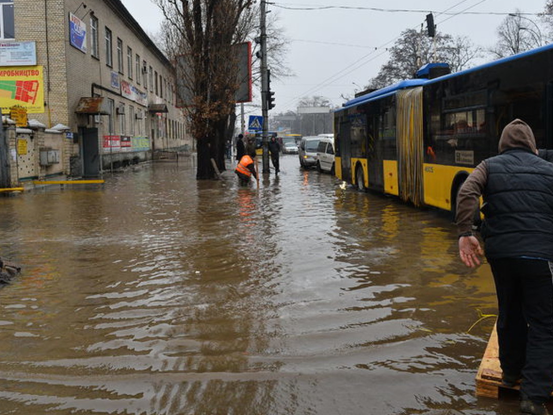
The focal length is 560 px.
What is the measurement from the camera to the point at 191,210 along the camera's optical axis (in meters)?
13.1

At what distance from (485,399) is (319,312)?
1987 mm

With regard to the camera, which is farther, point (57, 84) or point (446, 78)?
point (57, 84)

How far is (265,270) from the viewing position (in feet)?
23.2

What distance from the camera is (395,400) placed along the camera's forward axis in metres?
3.60

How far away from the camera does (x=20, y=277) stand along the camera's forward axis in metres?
6.81

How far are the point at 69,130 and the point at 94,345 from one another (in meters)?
19.5

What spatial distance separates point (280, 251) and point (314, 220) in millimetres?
3296

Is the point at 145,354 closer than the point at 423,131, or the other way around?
the point at 145,354

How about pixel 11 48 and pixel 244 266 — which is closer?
pixel 244 266

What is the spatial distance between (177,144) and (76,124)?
125 ft

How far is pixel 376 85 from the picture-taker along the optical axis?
5803 cm

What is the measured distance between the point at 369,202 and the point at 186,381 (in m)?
11.4

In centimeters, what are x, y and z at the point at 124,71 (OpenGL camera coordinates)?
(-940, 841, -3438)

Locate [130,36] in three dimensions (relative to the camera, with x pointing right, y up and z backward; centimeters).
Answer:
(-957, 1119, -3643)

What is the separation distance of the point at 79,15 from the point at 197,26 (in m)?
6.18

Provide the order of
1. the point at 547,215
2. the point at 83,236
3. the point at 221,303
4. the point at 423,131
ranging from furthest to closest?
the point at 423,131, the point at 83,236, the point at 221,303, the point at 547,215

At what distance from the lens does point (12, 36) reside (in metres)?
22.3

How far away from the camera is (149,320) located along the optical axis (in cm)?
518

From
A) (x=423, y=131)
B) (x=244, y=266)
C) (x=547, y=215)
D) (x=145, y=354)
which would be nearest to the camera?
(x=547, y=215)

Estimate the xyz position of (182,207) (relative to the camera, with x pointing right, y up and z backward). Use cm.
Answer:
(-233, 1, -1385)

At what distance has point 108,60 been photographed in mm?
30240

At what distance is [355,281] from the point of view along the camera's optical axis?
6.53 m
